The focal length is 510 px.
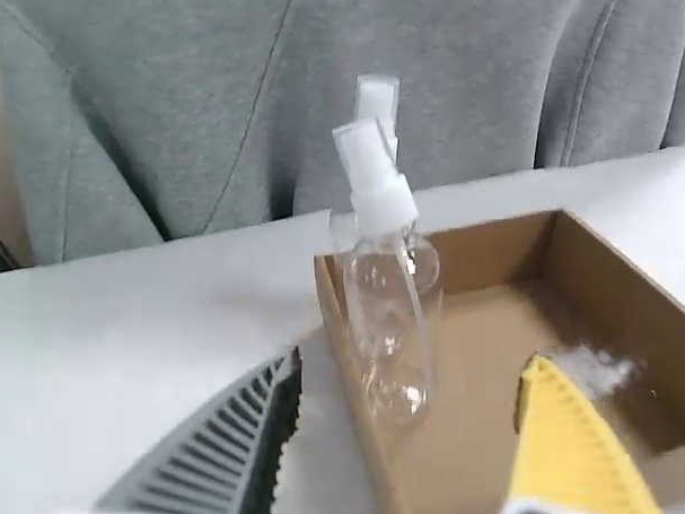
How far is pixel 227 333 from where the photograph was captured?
1.052 ft

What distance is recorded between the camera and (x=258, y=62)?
0.322 metres

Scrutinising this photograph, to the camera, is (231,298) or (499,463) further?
(231,298)

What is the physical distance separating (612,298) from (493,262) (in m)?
0.069

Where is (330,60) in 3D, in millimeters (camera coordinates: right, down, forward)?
(-8, -126, 328)

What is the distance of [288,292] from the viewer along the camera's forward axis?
348 millimetres

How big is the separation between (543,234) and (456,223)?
96 mm

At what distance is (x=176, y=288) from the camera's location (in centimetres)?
36.0

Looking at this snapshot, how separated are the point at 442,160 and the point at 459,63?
0.077 meters

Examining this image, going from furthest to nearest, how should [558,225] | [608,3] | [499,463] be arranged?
[608,3] > [558,225] > [499,463]

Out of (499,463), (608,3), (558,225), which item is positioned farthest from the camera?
(608,3)

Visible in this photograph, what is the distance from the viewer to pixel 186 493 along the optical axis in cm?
7.9

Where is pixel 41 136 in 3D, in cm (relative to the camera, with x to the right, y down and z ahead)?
(-19.2, -7.7, 32.6)

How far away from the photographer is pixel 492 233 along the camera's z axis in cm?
30.1

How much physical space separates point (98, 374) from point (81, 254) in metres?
0.118

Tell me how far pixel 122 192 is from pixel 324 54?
168 millimetres

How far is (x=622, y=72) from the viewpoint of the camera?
39.5cm

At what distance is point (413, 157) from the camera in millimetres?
396

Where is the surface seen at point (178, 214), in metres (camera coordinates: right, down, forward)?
(-0.123, -0.032, 0.385)

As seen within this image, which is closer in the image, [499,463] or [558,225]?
[499,463]

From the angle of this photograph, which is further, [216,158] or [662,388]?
[216,158]

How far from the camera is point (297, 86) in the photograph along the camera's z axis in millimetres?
337

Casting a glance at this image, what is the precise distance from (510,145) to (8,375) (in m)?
0.387
